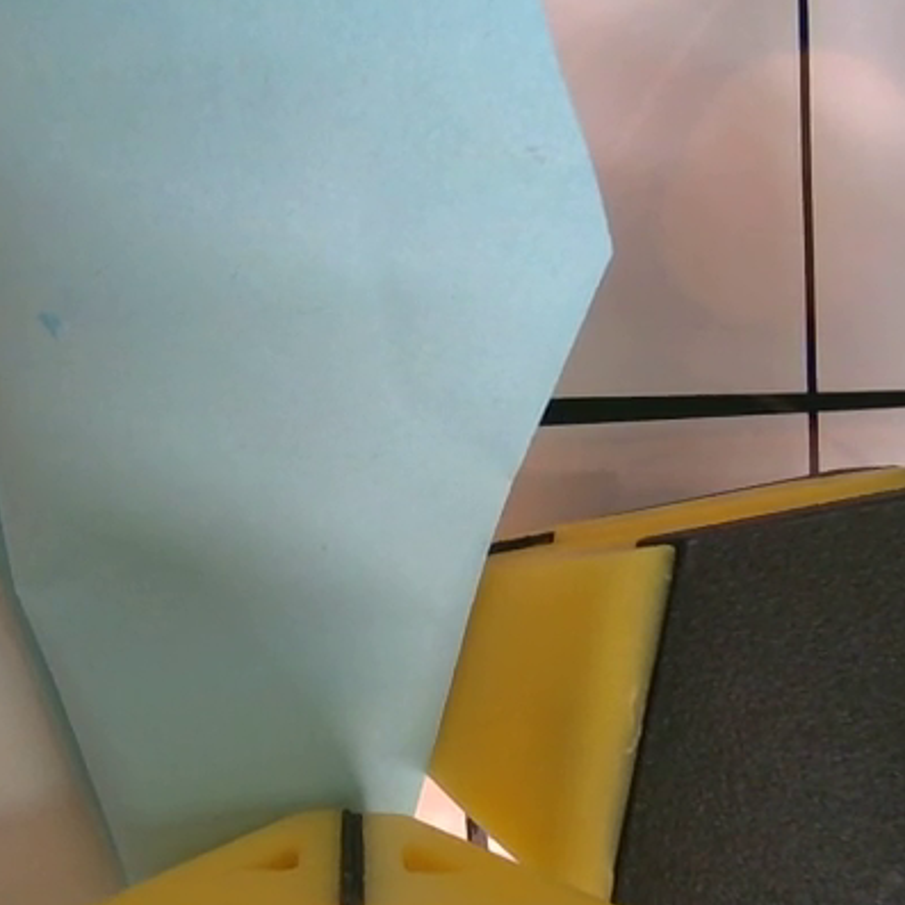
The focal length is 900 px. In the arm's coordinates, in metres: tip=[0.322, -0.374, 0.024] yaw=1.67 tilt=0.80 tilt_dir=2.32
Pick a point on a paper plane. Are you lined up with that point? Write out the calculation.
Paper plane: pixel (254, 388)
Spot straight below the gripper: (271, 820)
Gap right in the picture ≈ -0.011 m
Gap up in the picture ≈ 0.048 m
Picture right, in the arm's axes = (cos(yaw), sin(yaw)) = (cos(1.67), sin(1.67)) = (-0.099, 0.995)
Picture up, in the arm's axes = (-sin(yaw), cos(yaw)) = (-0.995, -0.099)
Move = gap right · picture right + gap up · picture up = -0.011 · (-0.099, 0.995) + 0.048 · (-0.995, -0.099) = (-0.047, -0.016) m
Goal = tip + move = (0.322, -0.374) + (-0.047, -0.016) = (0.275, -0.390) m
Distance to move = √((-0.047)² + (-0.016)²) = 0.050 m
Lined up (within 0.02 m)? 0.050 ≥ 0.02, so no
